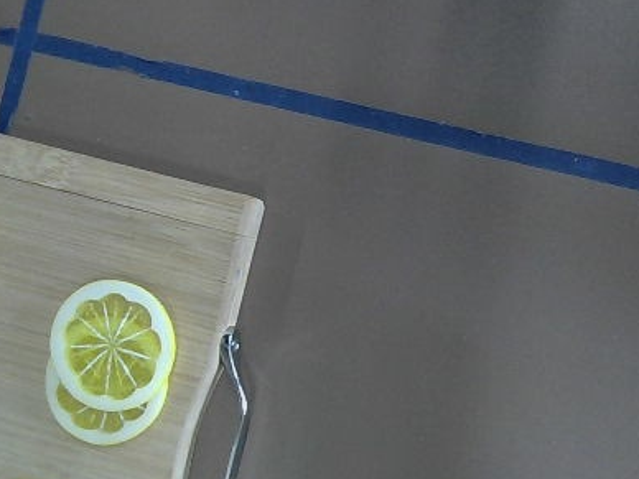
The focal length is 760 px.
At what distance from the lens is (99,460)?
36.2cm

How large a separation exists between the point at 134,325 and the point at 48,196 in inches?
2.98

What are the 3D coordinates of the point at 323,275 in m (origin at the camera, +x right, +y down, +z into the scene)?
(0.002, 0.017, 0.360)

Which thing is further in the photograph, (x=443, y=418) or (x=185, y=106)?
(x=185, y=106)

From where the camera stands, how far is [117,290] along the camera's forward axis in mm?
357

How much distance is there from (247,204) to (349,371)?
91 mm

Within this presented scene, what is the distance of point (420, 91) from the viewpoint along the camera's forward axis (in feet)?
1.16

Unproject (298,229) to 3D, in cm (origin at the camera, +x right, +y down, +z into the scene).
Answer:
(-1.0, -0.5, 36.3)

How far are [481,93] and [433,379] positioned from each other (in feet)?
0.44

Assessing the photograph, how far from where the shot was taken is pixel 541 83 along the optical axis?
0.34 meters

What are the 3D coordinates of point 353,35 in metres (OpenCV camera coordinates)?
(0.016, -0.096, 0.361)

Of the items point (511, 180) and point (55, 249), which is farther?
point (55, 249)

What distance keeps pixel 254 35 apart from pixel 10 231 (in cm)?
14.9

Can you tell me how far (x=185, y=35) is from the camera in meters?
0.38

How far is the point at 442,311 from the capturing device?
348 millimetres

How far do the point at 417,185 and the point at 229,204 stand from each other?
0.285ft

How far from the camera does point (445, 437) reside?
34.5 centimetres

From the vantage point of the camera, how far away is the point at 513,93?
0.34 m

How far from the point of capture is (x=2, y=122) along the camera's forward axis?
39.7 cm

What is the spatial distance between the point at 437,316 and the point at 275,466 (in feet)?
0.34

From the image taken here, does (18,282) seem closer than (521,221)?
No
